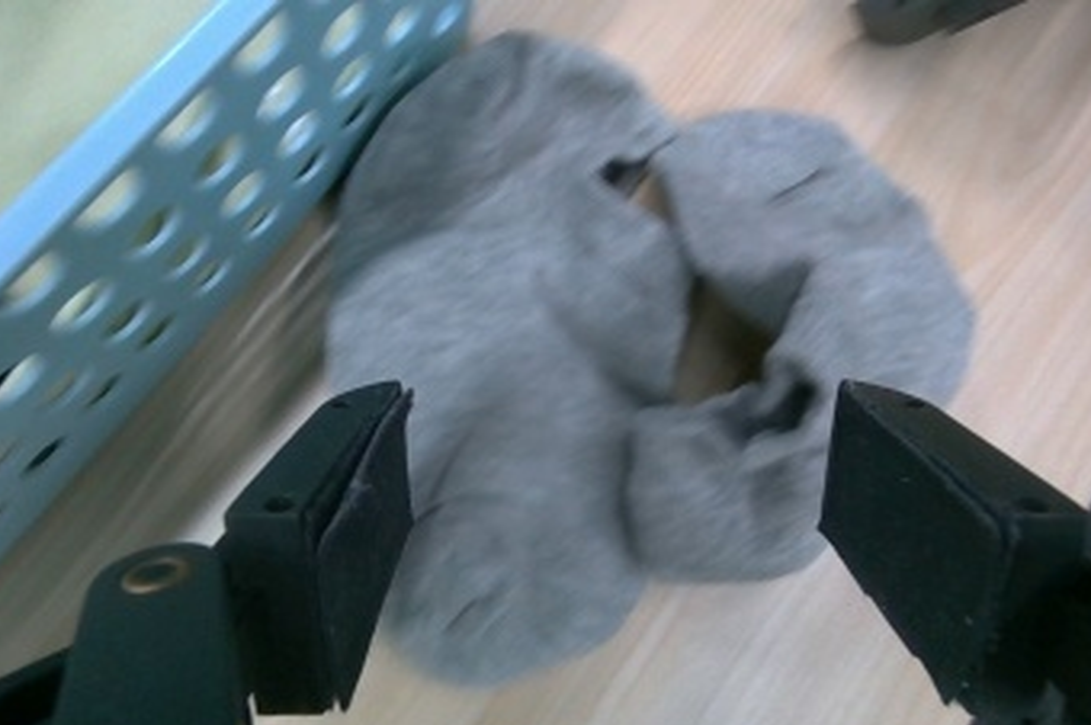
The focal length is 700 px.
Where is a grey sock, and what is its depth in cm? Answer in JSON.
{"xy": [505, 264], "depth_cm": 15.3}
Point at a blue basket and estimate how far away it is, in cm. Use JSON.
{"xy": [27, 351], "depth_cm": 9.9}
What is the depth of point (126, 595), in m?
0.062
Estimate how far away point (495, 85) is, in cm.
15.8
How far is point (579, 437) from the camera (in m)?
0.159
